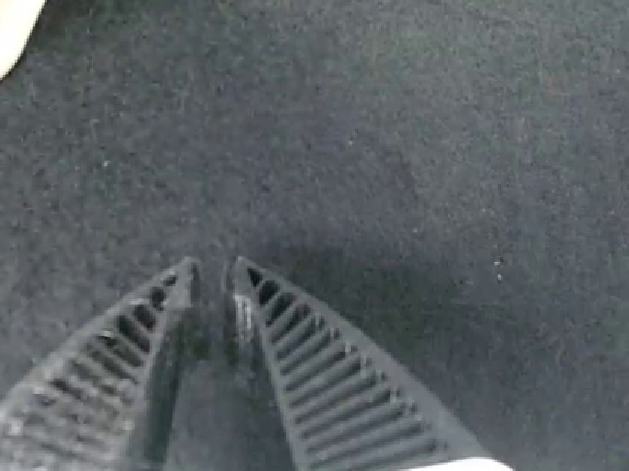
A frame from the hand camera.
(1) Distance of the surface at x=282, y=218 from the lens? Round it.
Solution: 14 centimeters
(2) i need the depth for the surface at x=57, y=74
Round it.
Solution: 14 centimeters
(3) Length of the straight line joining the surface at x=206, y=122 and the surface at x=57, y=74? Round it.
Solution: 3 centimeters
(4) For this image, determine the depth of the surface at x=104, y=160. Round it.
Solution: 14 centimeters
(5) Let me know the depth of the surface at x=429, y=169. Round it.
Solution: 15 centimeters
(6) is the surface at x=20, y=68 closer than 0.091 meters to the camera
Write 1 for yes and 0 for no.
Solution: 0
